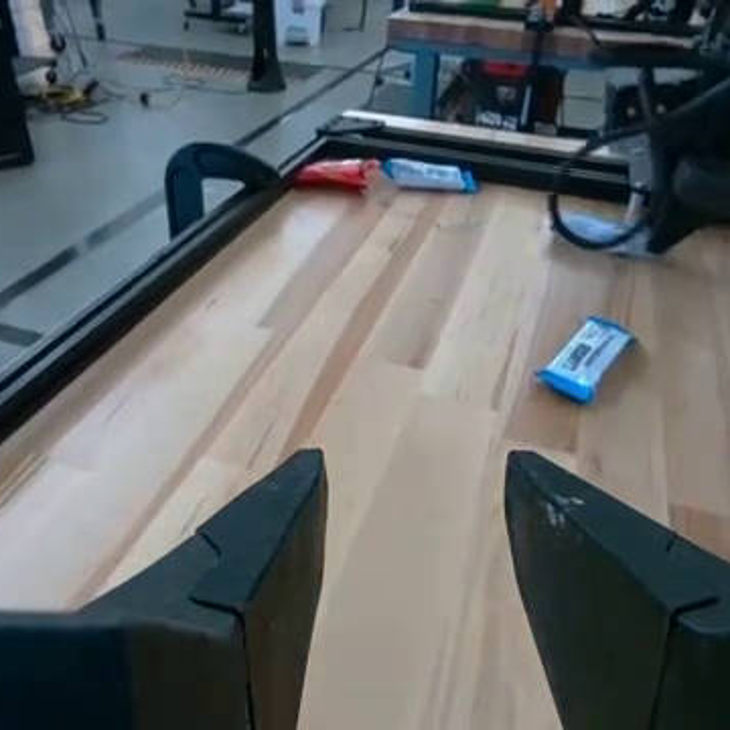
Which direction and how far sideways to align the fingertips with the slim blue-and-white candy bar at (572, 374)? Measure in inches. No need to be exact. right: 4
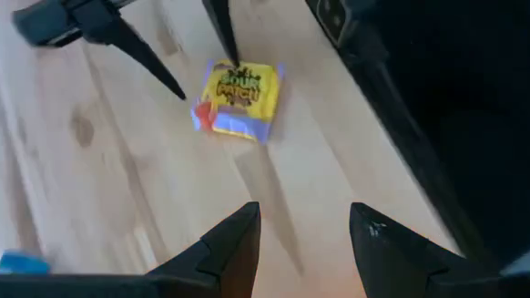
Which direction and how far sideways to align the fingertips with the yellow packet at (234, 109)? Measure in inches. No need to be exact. left: 2
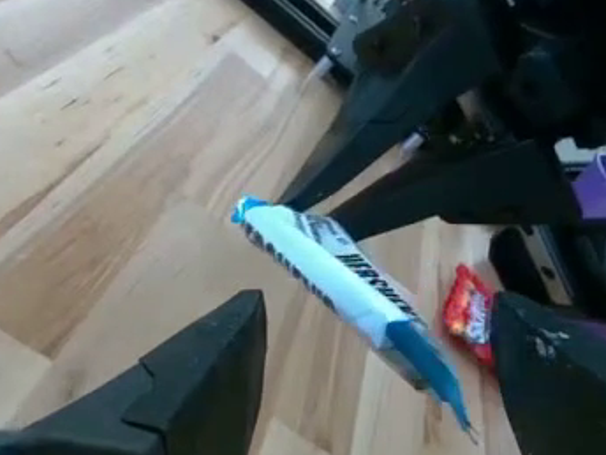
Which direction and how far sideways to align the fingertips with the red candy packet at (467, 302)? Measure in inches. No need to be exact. right: 3
